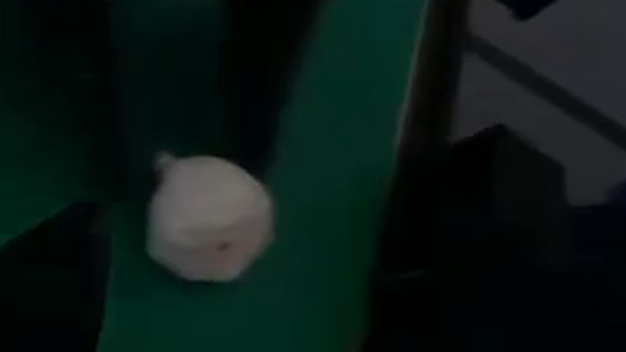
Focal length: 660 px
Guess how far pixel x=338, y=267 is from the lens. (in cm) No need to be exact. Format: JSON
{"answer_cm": 22}
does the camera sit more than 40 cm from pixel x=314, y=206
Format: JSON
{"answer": false}
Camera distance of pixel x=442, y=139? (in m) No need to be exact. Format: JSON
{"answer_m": 0.26}
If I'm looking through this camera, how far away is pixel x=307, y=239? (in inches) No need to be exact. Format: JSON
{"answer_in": 9}
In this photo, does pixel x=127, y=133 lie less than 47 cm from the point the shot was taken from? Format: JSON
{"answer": true}
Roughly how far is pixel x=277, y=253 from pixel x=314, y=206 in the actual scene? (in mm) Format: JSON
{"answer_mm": 23}
